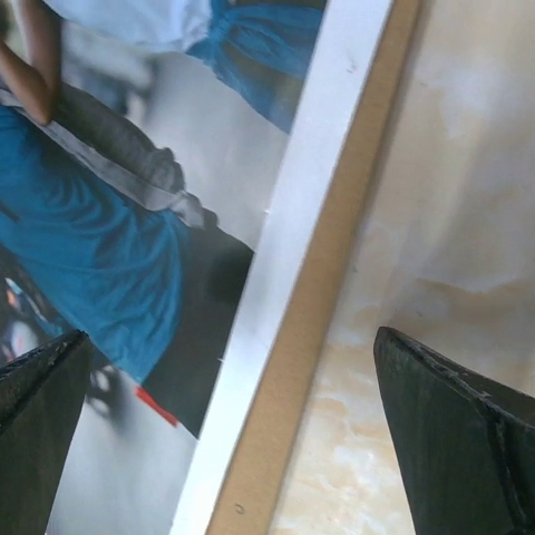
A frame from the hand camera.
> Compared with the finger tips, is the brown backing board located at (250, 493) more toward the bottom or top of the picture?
bottom
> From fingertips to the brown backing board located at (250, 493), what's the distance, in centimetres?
8.4
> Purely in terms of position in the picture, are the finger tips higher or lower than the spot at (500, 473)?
higher
